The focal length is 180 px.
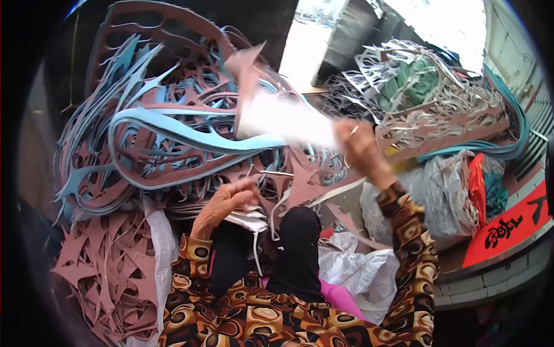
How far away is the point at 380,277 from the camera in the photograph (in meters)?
0.47

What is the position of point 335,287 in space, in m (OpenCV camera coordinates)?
(0.119, 0.288, 0.386)

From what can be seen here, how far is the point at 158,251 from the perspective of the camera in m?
0.30

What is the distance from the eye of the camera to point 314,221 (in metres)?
0.46

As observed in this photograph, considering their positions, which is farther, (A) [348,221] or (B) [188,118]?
(A) [348,221]

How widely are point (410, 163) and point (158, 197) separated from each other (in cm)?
142.8

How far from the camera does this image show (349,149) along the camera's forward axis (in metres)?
0.29

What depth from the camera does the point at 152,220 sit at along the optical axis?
0.34 metres

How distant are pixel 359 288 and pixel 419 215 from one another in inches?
10.02

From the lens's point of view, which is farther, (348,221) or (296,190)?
(348,221)

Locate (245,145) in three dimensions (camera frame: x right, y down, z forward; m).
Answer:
(-0.135, -0.094, 0.525)

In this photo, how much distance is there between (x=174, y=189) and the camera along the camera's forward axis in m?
0.45

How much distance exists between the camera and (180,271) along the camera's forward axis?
0.875 ft

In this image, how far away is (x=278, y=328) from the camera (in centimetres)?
18.2

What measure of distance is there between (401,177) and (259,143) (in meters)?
0.79

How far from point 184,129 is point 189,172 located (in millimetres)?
145

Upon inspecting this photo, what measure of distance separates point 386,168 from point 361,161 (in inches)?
2.60

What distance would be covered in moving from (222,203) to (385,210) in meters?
0.31

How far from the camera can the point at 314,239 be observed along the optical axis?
445 millimetres

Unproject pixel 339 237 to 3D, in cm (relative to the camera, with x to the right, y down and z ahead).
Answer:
(28.3, 34.4, 94.3)
